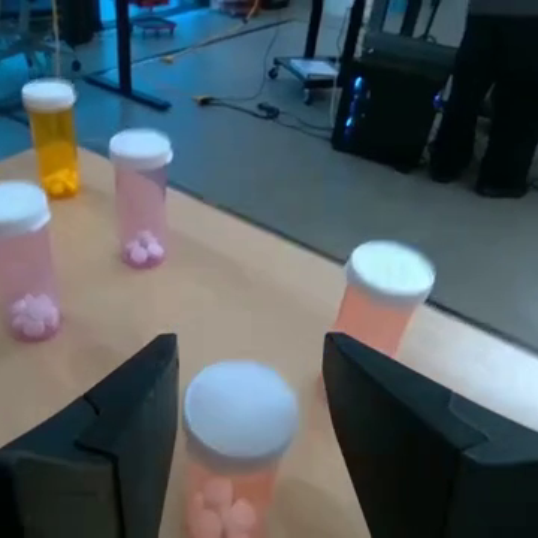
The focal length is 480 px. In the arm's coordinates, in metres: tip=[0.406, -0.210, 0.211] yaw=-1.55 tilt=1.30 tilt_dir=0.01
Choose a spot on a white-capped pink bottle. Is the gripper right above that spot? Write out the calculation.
White-capped pink bottle: pixel (239, 450)
Where the gripper would land: (255, 373)
Gap right in the image: about -0.004 m
Gap up in the image: about -0.019 m
Image right, in the arm's axes = (cos(yaw), sin(yaw)) = (cos(-1.55), sin(-1.55)) = (0.021, -1.000)
Image up, in the arm's axes = (-sin(yaw), cos(yaw)) = (1.000, 0.021)
Move = gap right * image right + gap up * image up = -0.004 * (0.021, -1.000) + (-0.019) * (1.000, 0.021) = (-0.019, 0.004) m
Goal = tip + move = (0.406, -0.210) + (-0.019, 0.004) = (0.387, -0.206) m
Distance to move = sqrt((-0.019)^2 + 0.004^2) = 0.019 m
Lined up (within 0.02 m)? 0.019 < 0.02, so yes
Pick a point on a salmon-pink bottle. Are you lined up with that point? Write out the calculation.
Salmon-pink bottle: pixel (383, 307)
Where the gripper would land: (255, 373)
Gap right in the image: about 0.042 m
Gap up in the image: about 0.033 m
Image right, in the arm's axes = (cos(yaw), sin(yaw)) = (cos(-1.55), sin(-1.55)) = (0.021, -1.000)
Image up, in the arm's axes = (-sin(yaw), cos(yaw)) = (1.000, 0.021)
Move = gap right * image right + gap up * image up = 0.042 * (0.021, -1.000) + 0.033 * (1.000, 0.021) = (0.034, -0.041) m
Goal = tip + move = (0.406, -0.210) + (0.034, -0.041) = (0.440, -0.251) m
Distance to move = sqrt(0.034^2 + (-0.041)^2) = 0.053 m
Lined up (within 0.02 m)? 0.053 >= 0.02, so no
